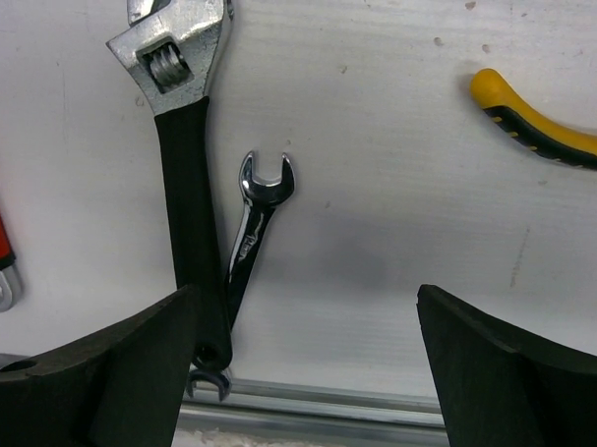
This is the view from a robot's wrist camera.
Query: If a scanner moves across this frame right to left, which of the yellow-handled pliers near (554, 141) or the black-handled wrench near (171, 48) gets scanned earlier?
Result: the yellow-handled pliers
Query: Sorting the yellow-handled pliers near (554, 141) and the black-handled wrench near (171, 48) by pixel row counted from the top, largest first, which ends up first in the list: the black-handled wrench near (171, 48) or the yellow-handled pliers near (554, 141)?
Result: the yellow-handled pliers
Query: To tow the black-handled wrench near (171, 48) over to the yellow-handled pliers near (554, 141), which way should the robot drag it, left or right?
Result: right
